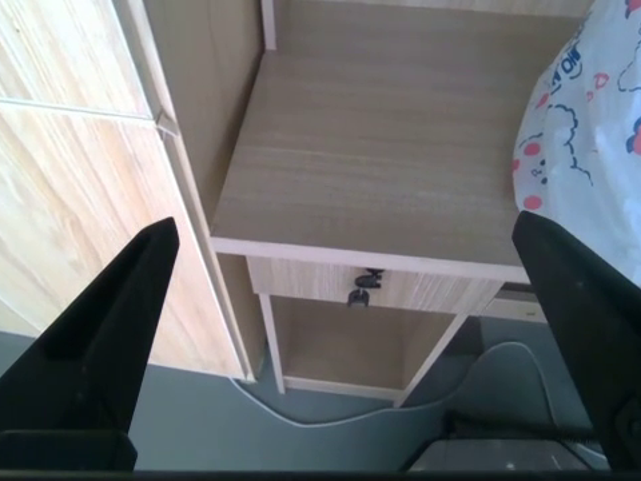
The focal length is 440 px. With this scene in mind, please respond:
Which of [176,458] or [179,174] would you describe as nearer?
[179,174]

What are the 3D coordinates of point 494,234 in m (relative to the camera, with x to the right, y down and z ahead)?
(0.181, -0.005, 0.469)

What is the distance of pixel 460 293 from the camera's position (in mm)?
532

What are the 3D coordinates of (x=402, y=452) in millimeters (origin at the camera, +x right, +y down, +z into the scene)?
(186, 480, 1001)

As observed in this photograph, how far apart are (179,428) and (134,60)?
2.984ft

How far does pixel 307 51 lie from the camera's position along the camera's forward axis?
2.114ft

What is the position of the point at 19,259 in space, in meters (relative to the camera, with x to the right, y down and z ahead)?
(-0.461, 0.030, 0.660)

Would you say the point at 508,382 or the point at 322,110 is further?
the point at 508,382

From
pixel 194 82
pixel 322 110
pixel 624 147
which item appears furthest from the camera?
pixel 322 110

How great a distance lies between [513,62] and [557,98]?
0.737 feet

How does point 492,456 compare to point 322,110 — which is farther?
point 492,456

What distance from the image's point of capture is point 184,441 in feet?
3.278

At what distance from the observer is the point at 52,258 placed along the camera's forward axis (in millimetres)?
637

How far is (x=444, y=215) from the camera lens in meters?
0.480

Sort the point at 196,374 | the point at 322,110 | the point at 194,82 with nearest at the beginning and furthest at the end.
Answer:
the point at 194,82, the point at 322,110, the point at 196,374

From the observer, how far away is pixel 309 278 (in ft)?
1.733

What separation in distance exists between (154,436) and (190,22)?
925 millimetres

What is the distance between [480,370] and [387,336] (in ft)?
0.893

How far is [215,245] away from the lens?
0.462m

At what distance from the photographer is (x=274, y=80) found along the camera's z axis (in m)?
0.602

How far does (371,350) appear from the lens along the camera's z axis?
1.015 meters

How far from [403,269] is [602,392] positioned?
0.371 metres

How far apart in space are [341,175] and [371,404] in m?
0.729
